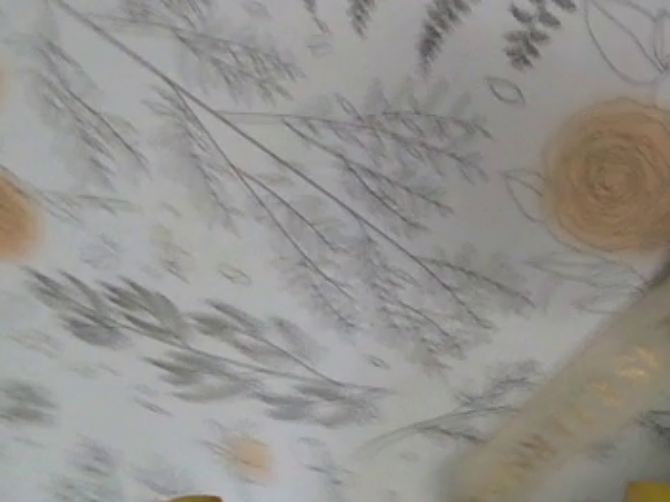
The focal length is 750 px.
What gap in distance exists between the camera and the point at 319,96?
188mm

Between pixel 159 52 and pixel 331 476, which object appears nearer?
pixel 159 52

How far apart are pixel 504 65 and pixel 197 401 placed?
13.6 centimetres

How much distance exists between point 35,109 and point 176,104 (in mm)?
41

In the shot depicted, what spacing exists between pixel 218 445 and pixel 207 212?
0.257 ft

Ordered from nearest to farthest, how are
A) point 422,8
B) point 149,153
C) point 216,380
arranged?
point 422,8, point 149,153, point 216,380

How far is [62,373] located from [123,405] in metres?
0.02

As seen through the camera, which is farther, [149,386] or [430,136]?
[149,386]

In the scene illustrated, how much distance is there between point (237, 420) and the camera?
23.3 centimetres

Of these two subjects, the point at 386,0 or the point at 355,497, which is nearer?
the point at 386,0

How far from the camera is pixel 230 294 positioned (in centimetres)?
21.6

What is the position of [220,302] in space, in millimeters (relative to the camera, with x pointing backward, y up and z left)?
(-218, -15, 32)

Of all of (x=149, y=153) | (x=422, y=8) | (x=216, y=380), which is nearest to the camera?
(x=422, y=8)

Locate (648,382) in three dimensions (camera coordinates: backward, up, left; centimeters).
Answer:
(-19.7, -3.6, -8.6)

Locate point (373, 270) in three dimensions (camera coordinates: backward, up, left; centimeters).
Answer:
(-20.3, -0.5, -1.1)

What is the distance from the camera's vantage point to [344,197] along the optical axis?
7.75 inches

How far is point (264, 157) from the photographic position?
0.648 feet

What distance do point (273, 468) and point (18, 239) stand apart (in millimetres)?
103

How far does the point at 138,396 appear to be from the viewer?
0.781 ft

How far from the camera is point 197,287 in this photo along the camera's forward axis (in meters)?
0.22

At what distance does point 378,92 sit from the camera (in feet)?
0.60

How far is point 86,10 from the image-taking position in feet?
0.63

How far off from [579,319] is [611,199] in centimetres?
3.5
